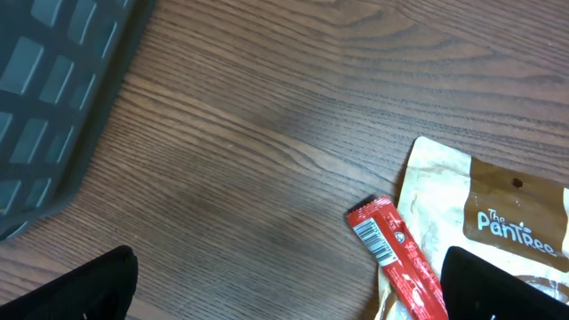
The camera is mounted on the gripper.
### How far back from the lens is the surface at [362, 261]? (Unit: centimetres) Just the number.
21.8

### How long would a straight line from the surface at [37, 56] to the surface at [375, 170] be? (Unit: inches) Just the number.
8.4

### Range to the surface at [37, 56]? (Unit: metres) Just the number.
0.136

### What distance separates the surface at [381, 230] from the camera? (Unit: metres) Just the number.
0.204

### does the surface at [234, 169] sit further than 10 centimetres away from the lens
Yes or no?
yes

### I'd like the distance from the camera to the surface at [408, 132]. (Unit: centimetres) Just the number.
22.2

